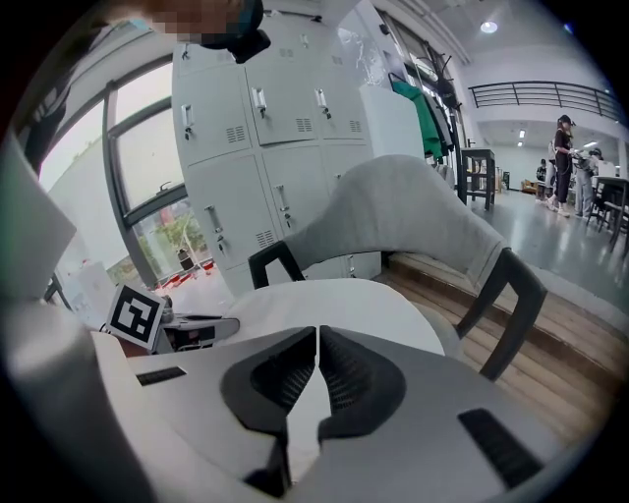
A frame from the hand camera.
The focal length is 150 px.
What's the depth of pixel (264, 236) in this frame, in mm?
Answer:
632 millimetres
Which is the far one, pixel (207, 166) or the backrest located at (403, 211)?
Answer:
Pixel (207, 166)
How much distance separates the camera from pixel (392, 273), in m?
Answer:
1.013 metres
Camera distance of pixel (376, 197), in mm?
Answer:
398 millimetres
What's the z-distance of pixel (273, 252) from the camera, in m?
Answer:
0.374 metres
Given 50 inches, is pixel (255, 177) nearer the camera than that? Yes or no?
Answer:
Yes
